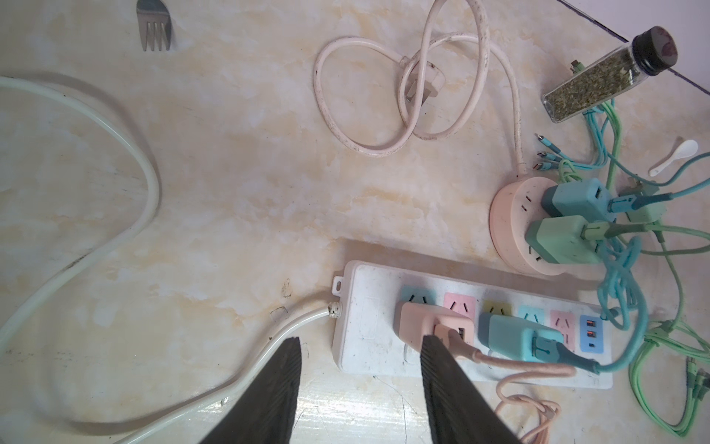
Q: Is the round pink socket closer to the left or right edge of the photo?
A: right
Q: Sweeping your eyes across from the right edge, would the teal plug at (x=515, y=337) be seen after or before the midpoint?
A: before
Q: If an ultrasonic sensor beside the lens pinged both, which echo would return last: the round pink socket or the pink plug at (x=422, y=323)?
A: the round pink socket
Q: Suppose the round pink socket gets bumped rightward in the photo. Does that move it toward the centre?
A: no
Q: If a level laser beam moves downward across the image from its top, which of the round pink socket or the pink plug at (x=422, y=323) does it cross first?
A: the round pink socket
